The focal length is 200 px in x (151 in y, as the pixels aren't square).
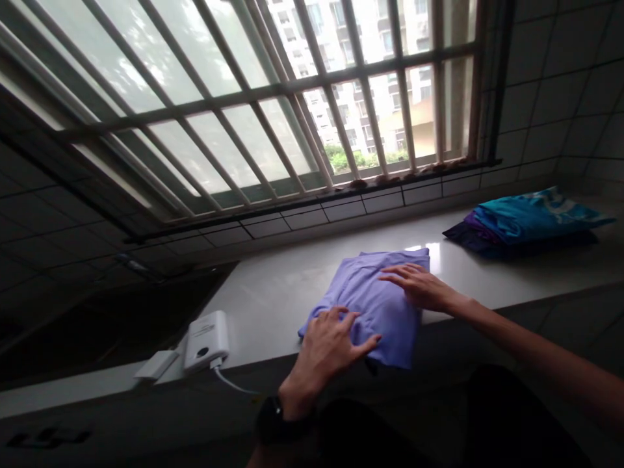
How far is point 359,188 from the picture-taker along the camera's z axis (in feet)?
2.294

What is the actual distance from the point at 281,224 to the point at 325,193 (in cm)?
22.9

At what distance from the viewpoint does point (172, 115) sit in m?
0.643

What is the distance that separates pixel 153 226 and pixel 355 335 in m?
0.848

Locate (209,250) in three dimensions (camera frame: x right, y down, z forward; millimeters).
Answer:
(-362, 82, 881)

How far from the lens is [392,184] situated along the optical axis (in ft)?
2.211

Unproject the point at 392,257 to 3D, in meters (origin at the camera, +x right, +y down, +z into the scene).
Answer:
(0.213, 0.082, 0.510)

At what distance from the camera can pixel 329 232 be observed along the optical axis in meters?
0.753

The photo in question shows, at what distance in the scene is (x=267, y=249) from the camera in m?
0.804

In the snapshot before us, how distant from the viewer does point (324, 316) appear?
338 mm

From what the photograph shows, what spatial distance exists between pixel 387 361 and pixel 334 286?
0.737 feet

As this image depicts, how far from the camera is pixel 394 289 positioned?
0.408m

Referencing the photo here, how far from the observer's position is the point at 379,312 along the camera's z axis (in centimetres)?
37.3

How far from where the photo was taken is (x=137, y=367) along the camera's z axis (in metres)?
0.485

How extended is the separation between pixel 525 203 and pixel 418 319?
424 millimetres

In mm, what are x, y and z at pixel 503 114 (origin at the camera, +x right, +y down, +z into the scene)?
(551, -469, 495)
